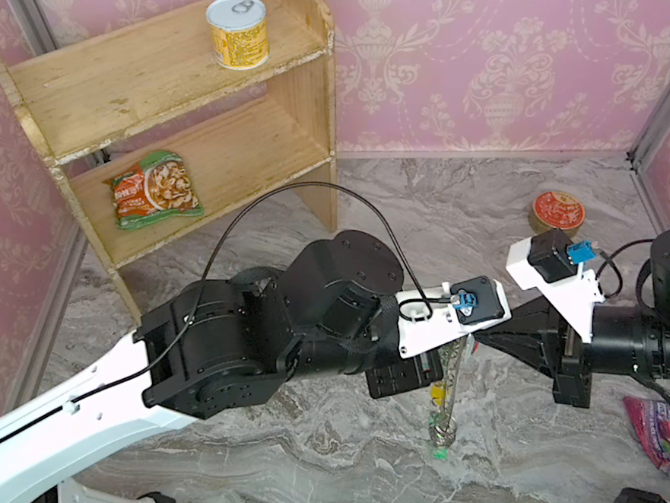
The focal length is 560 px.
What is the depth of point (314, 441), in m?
0.849
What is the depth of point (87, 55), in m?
0.762
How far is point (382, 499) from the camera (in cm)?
79.7
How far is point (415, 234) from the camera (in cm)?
110.5
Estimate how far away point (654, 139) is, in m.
1.195
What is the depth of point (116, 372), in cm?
37.7
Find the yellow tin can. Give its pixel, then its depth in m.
(238, 23), 0.707 m
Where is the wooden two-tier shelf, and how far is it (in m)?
(96, 108), 0.693 m
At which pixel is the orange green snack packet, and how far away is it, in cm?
(160, 186), 87.2 cm
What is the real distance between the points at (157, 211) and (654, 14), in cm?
92.1
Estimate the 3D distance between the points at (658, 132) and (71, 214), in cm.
112.5
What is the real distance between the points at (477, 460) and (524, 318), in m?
0.430
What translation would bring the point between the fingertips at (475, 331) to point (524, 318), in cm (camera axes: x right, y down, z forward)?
3.2, -2.1, -4.3
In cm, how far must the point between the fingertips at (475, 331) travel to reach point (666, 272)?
19.0
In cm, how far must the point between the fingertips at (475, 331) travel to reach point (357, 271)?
22.2
